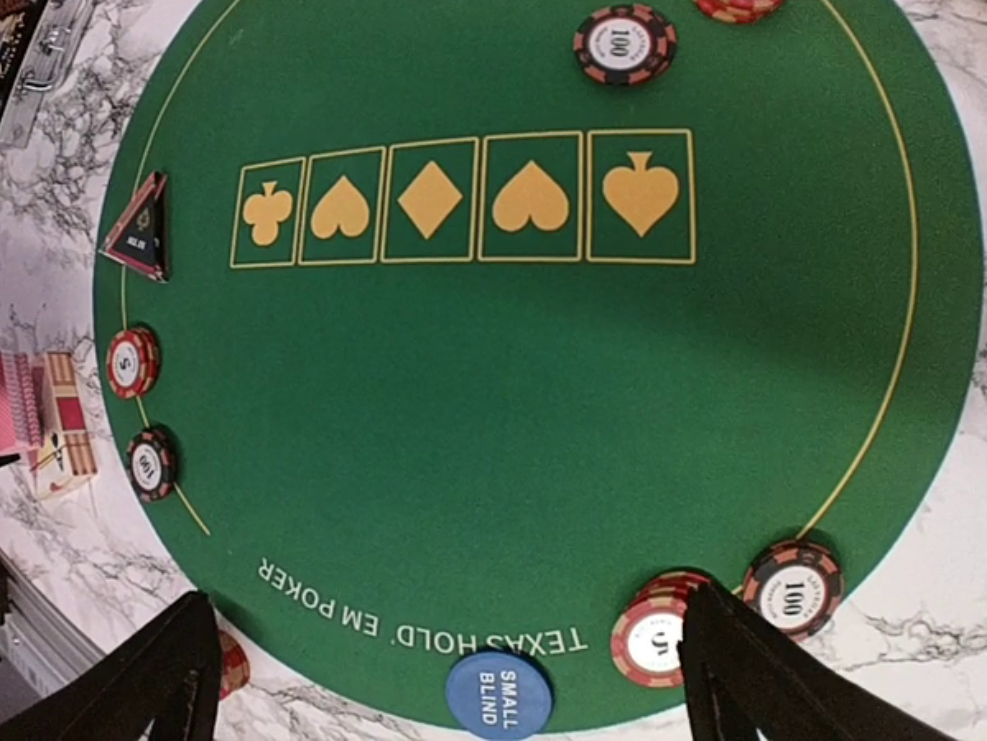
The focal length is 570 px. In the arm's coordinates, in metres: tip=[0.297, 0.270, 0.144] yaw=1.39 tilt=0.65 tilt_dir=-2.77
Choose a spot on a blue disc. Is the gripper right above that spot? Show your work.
Blue disc: pixel (499, 695)
Where the gripper would land: (573, 497)
Offset right in the picture ≈ -0.030 m
Offset up in the picture ≈ -0.092 m
Picture right, in the arm's axes = (cos(yaw), sin(yaw)) = (cos(1.39), sin(1.39)) = (0.180, 0.984)
Picture up, in the arm's axes = (-sin(yaw), cos(yaw)) = (-0.984, 0.180)
Move = offset right × picture right + offset up × picture up = -0.030 × (0.180, 0.984) + (-0.092) × (-0.984, 0.180) = (0.085, -0.046) m
Target = tip + move = (0.297, 0.270) + (0.085, -0.046) = (0.382, 0.224) m
Length of the move = √(0.085² + (-0.046)²) = 0.097 m
Lined up (within 0.02 m)? 0.097 ≥ 0.02, so no
